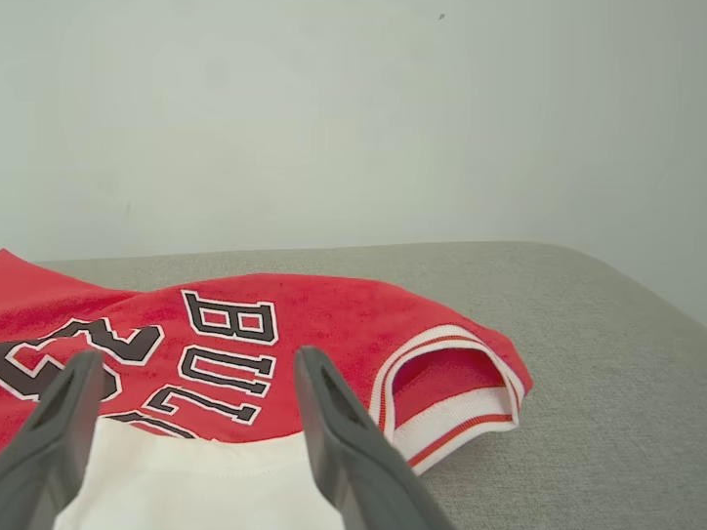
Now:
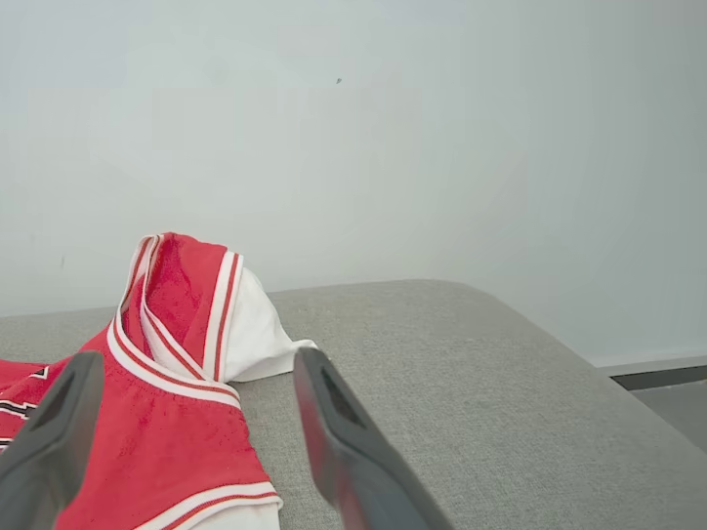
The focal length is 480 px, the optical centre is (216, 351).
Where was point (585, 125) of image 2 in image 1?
out of view
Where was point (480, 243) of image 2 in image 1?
[584, 209]
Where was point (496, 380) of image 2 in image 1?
[626, 346]
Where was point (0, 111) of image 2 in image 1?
[77, 44]
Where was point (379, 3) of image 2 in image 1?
out of view
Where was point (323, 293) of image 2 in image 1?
[415, 248]
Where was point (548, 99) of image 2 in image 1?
[679, 47]
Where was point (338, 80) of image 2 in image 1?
[443, 16]
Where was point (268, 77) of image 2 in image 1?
[365, 11]
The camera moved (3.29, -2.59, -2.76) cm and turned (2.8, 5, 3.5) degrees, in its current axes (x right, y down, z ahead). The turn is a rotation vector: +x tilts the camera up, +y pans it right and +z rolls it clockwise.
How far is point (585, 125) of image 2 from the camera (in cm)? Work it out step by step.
Match in image 1: out of view, so can't triangulate
Estimated depth ≈ 63.1 cm
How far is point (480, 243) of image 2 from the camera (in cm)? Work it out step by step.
Match in image 1: (584, 209)
Lens distortion: too large to triangulate
Estimated depth ≈ 70.6 cm
